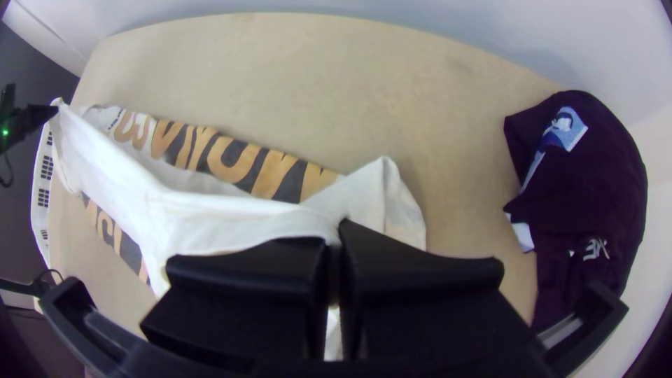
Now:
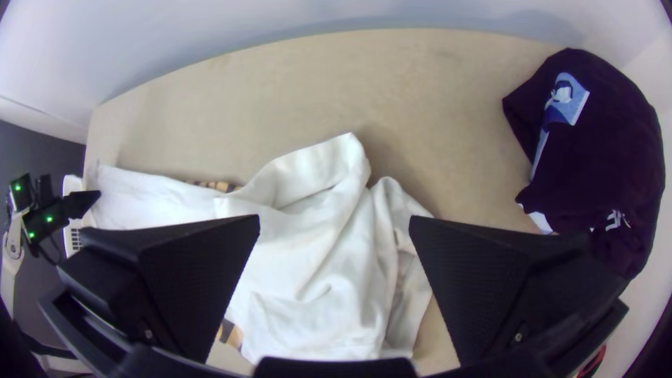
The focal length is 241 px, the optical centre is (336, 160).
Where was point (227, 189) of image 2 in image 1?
[214, 135]
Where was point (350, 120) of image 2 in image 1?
[358, 98]
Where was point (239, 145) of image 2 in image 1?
[240, 99]
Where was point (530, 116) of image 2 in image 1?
[529, 138]
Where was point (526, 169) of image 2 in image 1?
[515, 187]
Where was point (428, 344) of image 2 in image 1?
hidden
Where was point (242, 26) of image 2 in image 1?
out of view
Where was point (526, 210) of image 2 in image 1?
[513, 219]
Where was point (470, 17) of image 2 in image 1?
[488, 42]
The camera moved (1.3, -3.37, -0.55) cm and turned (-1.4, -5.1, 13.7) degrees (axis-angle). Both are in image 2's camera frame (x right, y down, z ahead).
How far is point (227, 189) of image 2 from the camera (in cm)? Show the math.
In image 1: (214, 135)
Lens distortion: too large to triangulate
Estimated depth ≈ 26.0 cm
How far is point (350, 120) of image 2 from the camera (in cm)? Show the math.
In image 1: (358, 98)
Lens distortion: small
Without the rotation = (358, 98) rotated by (1.4, 5.1, -13.7) degrees = (364, 85)
Shift in y = 85 - 120 = -35 px
Pixels from centre = 85 - 160 = -75 px
Depth = (focal length × move down - pixels from centre × move ahead) / shift = (241 × (-3.37) - (-75) × (-0.55)) / (-35) = (-812.17 - 41.25) / (-35) = -853.42 / (-35) = 24.4 cm
